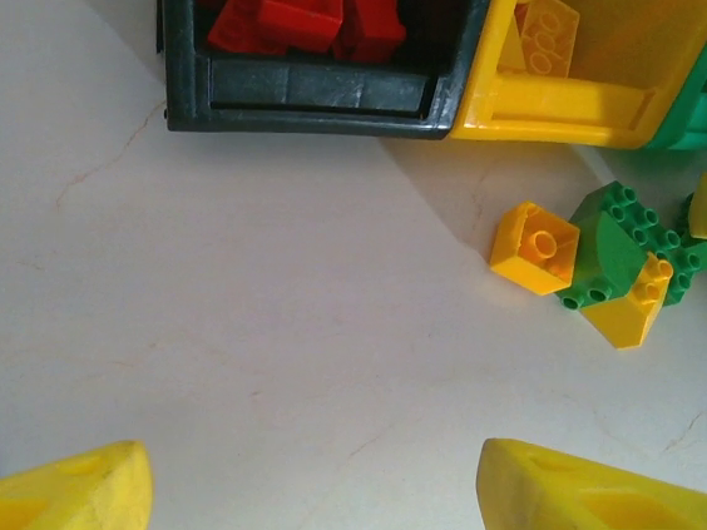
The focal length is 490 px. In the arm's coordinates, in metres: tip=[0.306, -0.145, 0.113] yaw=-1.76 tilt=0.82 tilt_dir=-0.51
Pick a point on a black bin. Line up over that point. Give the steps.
Black bin: pixel (306, 94)
Where the gripper would land: (230, 457)
Gap right in the image ~ 0.017 m
Gap up in the image ~ 0.133 m
Image right, in the arm's axes = (cos(yaw), sin(yaw)) = (cos(-1.76), sin(-1.76)) = (-0.188, -0.982)
Image up, in the arm's axes = (-sin(yaw), cos(yaw)) = (0.982, -0.188)
Move = gap right * image right + gap up * image up = 0.017 * (-0.188, -0.982) + 0.133 * (0.982, -0.188) = (0.127, -0.042) m
Goal = tip + move = (0.306, -0.145) + (0.127, -0.042) = (0.433, -0.187) m
Length of the move = sqrt(0.127**2 + (-0.042)**2) = 0.134 m
Lined up to begin with (within 0.02 m)? 0.134 >= 0.02, so no
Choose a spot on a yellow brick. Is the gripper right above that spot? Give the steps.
Yellow brick: pixel (634, 311)
Where the gripper would land: (230, 457)
Gap right in the image ~ 0.180 m
Gap up in the image ~ 0.060 m
Image right, in the arm's axes = (cos(yaw), sin(yaw)) = (cos(-1.76), sin(-1.76)) = (-0.188, -0.982)
Image up, in the arm's axes = (-sin(yaw), cos(yaw)) = (0.982, -0.188)
Move = gap right * image right + gap up * image up = 0.180 * (-0.188, -0.982) + 0.060 * (0.982, -0.188) = (0.025, -0.188) m
Goal = tip + move = (0.306, -0.145) + (0.025, -0.188) = (0.331, -0.333) m
Length of the move = sqrt(0.025**2 + (-0.188)**2) = 0.190 m
Lined up (within 0.02 m)? 0.190 >= 0.02, so no
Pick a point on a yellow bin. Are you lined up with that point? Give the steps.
Yellow bin: pixel (557, 102)
Where the gripper would land: (230, 457)
Gap right in the image ~ 0.137 m
Gap up in the image ~ 0.152 m
Image right, in the arm's axes = (cos(yaw), sin(yaw)) = (cos(-1.76), sin(-1.76)) = (-0.188, -0.982)
Image up, in the arm's axes = (-sin(yaw), cos(yaw)) = (0.982, -0.188)
Move = gap right * image right + gap up * image up = 0.137 * (-0.188, -0.982) + 0.152 * (0.982, -0.188) = (0.124, -0.163) m
Goal = tip + move = (0.306, -0.145) + (0.124, -0.163) = (0.430, -0.308) m
Length of the move = sqrt(0.124**2 + (-0.163)**2) = 0.205 m
Lined up (within 0.02 m)? 0.205 >= 0.02, so no
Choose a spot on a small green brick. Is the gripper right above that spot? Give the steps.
Small green brick: pixel (609, 233)
Where the gripper would land: (230, 457)
Gap right in the image ~ 0.166 m
Gap up in the image ~ 0.095 m
Image right, in the arm's axes = (cos(yaw), sin(yaw)) = (cos(-1.76), sin(-1.76)) = (-0.188, -0.982)
Image up, in the arm's axes = (-sin(yaw), cos(yaw)) = (0.982, -0.188)
Move = gap right * image right + gap up * image up = 0.166 * (-0.188, -0.982) + 0.095 * (0.982, -0.188) = (0.062, -0.181) m
Goal = tip + move = (0.306, -0.145) + (0.062, -0.181) = (0.368, -0.326) m
Length of the move = sqrt(0.062**2 + (-0.181)**2) = 0.191 m
Lined up (within 0.02 m)? 0.191 >= 0.02, so no
